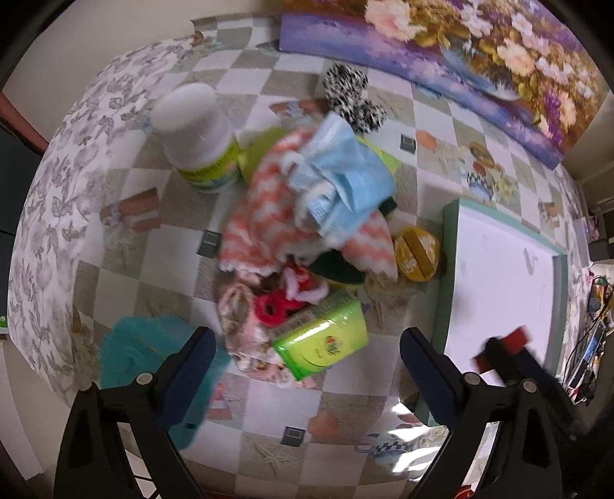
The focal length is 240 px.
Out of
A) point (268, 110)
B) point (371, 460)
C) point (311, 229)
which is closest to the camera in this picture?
point (311, 229)

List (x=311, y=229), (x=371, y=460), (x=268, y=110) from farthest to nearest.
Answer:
(x=268, y=110), (x=371, y=460), (x=311, y=229)

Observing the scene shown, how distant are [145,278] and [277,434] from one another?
0.204 metres

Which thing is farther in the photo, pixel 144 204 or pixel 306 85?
pixel 306 85

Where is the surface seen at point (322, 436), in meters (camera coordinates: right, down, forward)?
(0.016, 0.171, 0.187)

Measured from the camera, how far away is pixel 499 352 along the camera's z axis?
4.23 inches

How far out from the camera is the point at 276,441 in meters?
0.183

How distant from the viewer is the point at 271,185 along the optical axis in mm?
157

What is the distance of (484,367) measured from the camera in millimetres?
121

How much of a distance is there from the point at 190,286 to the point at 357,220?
0.159 metres

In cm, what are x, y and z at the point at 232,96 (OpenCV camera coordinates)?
(-9.3, -21.1, 23.3)

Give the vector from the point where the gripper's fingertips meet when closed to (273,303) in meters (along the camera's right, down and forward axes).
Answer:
(-0.023, -0.008, 0.029)

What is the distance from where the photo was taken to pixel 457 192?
23.1cm

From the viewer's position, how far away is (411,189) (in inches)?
8.93

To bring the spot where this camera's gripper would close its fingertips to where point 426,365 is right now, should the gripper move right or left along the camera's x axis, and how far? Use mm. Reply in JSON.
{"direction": "right", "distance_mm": 49}

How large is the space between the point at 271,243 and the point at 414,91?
31.8cm

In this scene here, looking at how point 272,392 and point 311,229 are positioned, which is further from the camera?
point 272,392

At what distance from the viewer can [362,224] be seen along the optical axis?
0.159 meters

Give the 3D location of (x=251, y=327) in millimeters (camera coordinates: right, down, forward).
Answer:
(-39, 45, 158)

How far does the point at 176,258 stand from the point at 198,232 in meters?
0.033

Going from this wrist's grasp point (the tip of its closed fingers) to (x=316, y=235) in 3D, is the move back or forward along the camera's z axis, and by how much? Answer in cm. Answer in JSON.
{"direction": "forward", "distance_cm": 2.4}

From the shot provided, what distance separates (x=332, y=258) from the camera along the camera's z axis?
16.1 cm

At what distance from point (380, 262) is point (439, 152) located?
0.664 ft

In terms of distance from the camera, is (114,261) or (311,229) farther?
(114,261)

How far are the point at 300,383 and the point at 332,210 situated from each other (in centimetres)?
15.3

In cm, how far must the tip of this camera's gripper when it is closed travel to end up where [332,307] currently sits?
3.4

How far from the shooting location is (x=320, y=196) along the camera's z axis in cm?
12.3
